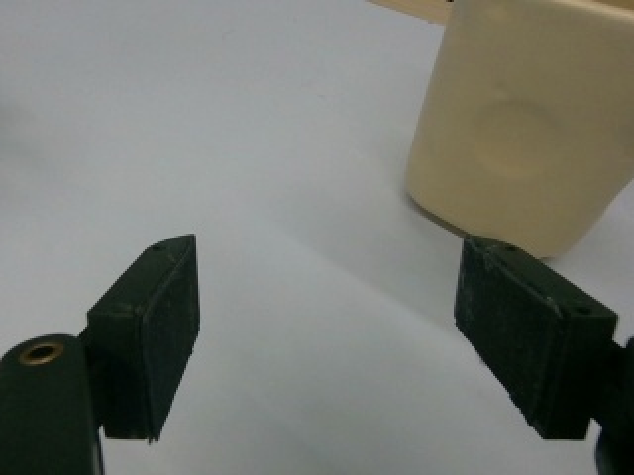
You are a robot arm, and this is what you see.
closer to camera (the cup at pixel (x=557, y=119) vs the surface at (x=167, y=361)): the surface at (x=167, y=361)
the surface at (x=276, y=194) distance from viewpoint: 22.6 centimeters
closer to viewer the surface at (x=444, y=317) vs the surface at (x=581, y=90): the surface at (x=581, y=90)
the surface at (x=581, y=331) depth estimate: 6.9 centimeters
depth reading for the surface at (x=541, y=331): 7.3 centimeters
range the surface at (x=581, y=90) to the cup at pixel (x=557, y=119): 1.2 centimeters
depth reading for the surface at (x=173, y=379): 7.8 centimeters
spatial distance the surface at (x=444, y=317) to the surface at (x=541, y=331): 11.7 centimeters
